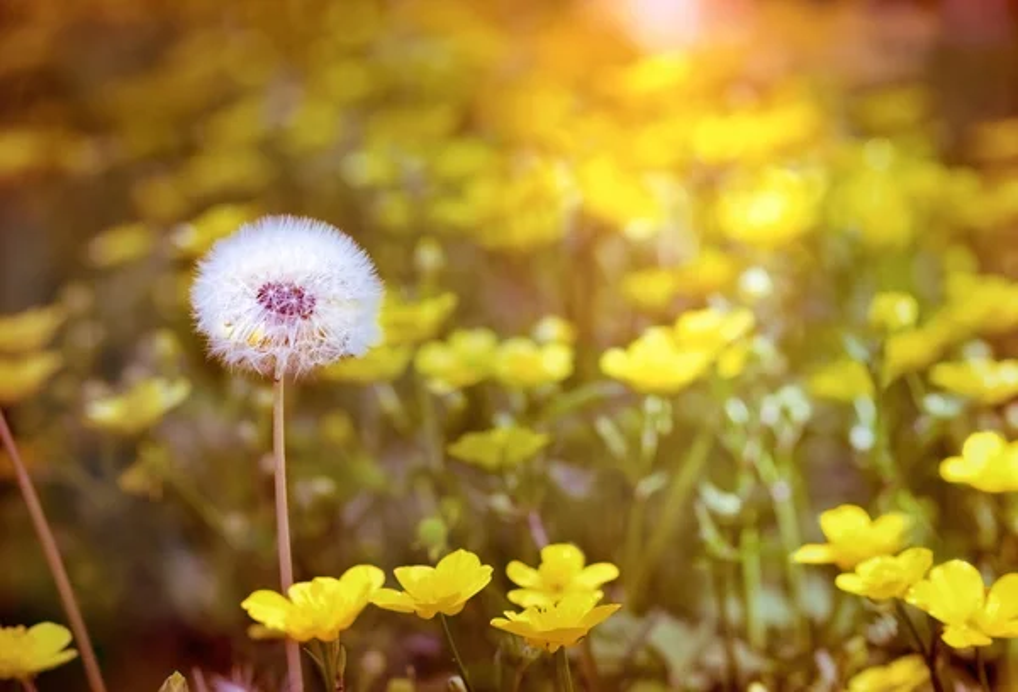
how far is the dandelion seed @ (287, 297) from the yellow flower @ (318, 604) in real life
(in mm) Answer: A straight line from the yellow flower @ (318, 604) to the dandelion seed @ (287, 297) would be 65 mm long.
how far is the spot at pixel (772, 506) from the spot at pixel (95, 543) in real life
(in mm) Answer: A straight line from the spot at pixel (95, 543) to the spot at pixel (772, 506) would be 194 mm long.
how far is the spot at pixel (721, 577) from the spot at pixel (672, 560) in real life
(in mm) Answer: A straight line from the spot at pixel (672, 560) to the spot at pixel (721, 577) would be 23 mm long.
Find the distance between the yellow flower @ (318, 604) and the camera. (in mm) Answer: From the viewpoint of this photo, the yellow flower @ (318, 604) is 345 mm away.
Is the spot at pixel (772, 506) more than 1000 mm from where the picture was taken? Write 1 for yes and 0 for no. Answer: 0
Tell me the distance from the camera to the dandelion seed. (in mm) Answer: The distance between the lens and the dandelion seed is 360 mm.
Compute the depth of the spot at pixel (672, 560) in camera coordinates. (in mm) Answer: The distance from the camera to the spot at pixel (672, 560) is 453 mm.
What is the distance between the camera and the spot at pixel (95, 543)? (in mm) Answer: The spot at pixel (95, 543) sits 490 mm from the camera.
